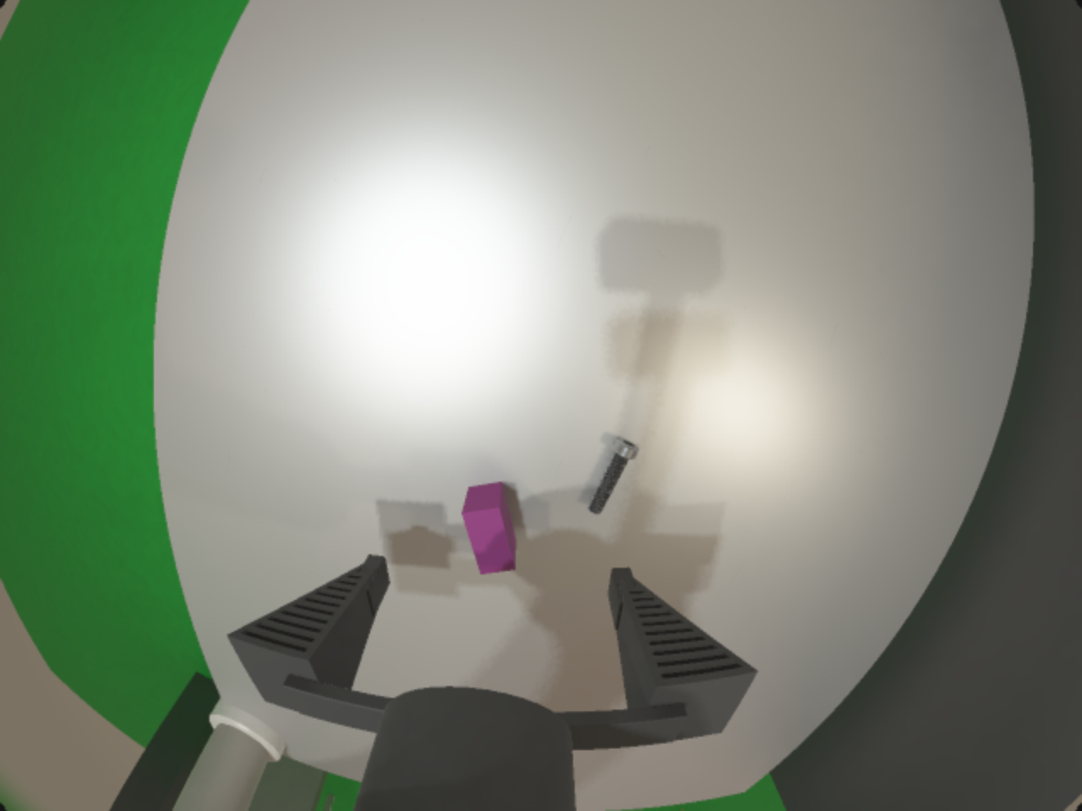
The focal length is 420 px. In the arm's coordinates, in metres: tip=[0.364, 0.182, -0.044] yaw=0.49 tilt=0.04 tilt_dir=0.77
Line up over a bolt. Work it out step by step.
Bolt: pixel (612, 473)
Spot straight below the gripper: (498, 557)
Offset right in the image: about 0.055 m
Offset up in the image: about 0.037 m
Image right, in the arm's axes = (cos(yaw), sin(yaw)) = (cos(0.49), sin(0.49)) = (0.882, 0.471)
Image up, in the arm's axes = (-sin(yaw), cos(yaw)) = (-0.471, 0.882)
Move = offset right * image right + offset up * image up = 0.055 * (0.882, 0.471) + 0.037 * (-0.471, 0.882) = (0.031, 0.059) m
Target = tip + move = (0.364, 0.182) + (0.031, 0.059) = (0.395, 0.241) m
Length of the move = sqrt(0.031^2 + 0.059^2) = 0.067 m
Lined up to begin with (within 0.02 m)? 0.067 >= 0.02, so no
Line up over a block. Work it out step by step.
Block: pixel (489, 527)
Spot straight below the gripper: (498, 557)
Offset right in the image: about -0.004 m
Offset up in the image: about 0.017 m
Image right, in the arm's axes = (cos(yaw), sin(yaw)) = (cos(0.49), sin(0.49)) = (0.882, 0.471)
Image up, in the arm's axes = (-sin(yaw), cos(yaw)) = (-0.471, 0.882)
Move = offset right * image right + offset up * image up = -0.004 * (0.882, 0.471) + 0.017 * (-0.471, 0.882) = (-0.012, 0.013) m
Target = tip + move = (0.364, 0.182) + (-0.012, 0.013) = (0.352, 0.195) m
Length of the move = sqrt((-0.012)^2 + 0.013^2) = 0.018 m
Lined up to begin with (within 0.02 m)? 0.018 < 0.02, so yes
